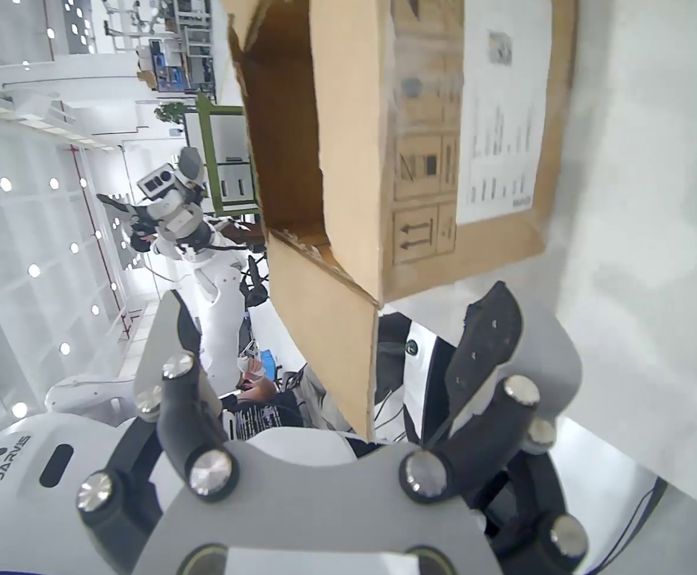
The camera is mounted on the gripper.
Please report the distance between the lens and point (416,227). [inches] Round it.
I'd say 7 in.
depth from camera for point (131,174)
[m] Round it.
I'd estimate 6.45 m.
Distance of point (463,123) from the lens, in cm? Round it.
Roughly 16 cm from the viewpoint.
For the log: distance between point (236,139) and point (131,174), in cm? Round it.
About 680 cm, straight-line.
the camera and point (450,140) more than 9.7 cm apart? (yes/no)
Yes.
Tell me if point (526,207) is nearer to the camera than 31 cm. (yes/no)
Yes.
